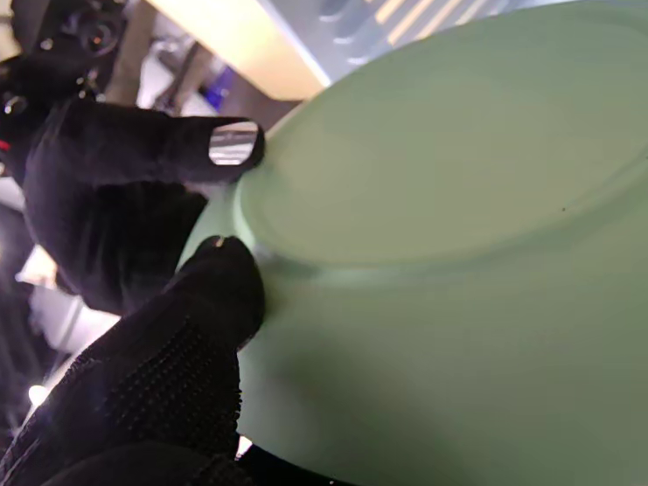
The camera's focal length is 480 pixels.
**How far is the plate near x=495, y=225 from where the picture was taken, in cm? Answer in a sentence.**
Measured from the camera, the plate near x=495, y=225 is 10.5 centimetres away.

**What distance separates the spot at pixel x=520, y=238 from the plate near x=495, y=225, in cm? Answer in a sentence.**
distance from the spot at pixel x=520, y=238 to the plate near x=495, y=225 is roughly 0.7 centimetres

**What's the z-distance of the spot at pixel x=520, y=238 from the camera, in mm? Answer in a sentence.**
The z-distance from the camera to the spot at pixel x=520, y=238 is 99 millimetres.

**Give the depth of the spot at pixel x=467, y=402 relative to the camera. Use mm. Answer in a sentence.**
The distance from the camera to the spot at pixel x=467, y=402 is 91 millimetres.

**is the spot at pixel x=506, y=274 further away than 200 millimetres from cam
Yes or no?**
No

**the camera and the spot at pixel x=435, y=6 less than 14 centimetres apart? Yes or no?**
No

